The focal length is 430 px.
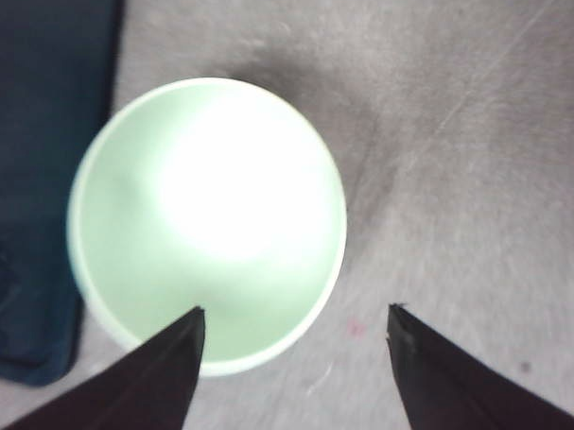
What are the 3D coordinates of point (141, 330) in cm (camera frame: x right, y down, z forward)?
(-7.4, 5.9, 22.0)

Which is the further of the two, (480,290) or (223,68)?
(223,68)

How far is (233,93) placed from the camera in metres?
0.208

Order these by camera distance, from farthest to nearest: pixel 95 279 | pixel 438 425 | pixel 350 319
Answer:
pixel 350 319 → pixel 95 279 → pixel 438 425

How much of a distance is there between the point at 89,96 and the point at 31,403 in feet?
0.659

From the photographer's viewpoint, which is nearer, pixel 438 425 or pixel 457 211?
pixel 438 425

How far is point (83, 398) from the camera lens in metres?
0.077

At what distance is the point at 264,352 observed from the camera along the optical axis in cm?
19.5

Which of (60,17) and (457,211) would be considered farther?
(60,17)

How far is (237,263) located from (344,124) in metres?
0.102

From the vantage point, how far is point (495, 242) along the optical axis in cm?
22.7

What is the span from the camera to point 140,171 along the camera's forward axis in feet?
0.781

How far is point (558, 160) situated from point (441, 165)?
0.058 meters

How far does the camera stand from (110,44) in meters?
0.263

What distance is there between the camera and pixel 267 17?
0.251 meters

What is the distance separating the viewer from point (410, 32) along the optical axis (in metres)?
0.235

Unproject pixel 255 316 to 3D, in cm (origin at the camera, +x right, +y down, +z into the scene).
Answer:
(-1.6, 5.3, 22.2)

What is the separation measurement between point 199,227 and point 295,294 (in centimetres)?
8.2

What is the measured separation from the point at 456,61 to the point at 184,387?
0.694 feet

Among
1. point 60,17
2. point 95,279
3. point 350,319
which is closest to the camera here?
point 95,279

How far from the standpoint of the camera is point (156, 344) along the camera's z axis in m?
0.100

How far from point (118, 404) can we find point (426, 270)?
191 mm

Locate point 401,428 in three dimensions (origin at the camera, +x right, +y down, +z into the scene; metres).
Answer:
(0.063, 0.119, 0.237)
